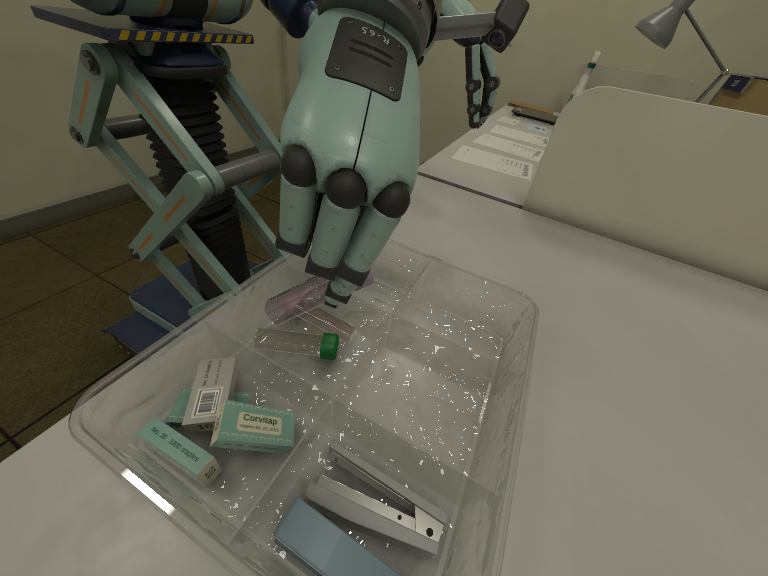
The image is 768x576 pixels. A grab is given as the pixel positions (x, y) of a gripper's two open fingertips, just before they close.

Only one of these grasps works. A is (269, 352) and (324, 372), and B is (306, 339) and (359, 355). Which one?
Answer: B

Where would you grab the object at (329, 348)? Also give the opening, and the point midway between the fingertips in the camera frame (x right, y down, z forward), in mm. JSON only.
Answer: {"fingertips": [[310, 351], [348, 355]], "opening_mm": 37, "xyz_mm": [-53, 64, 298]}

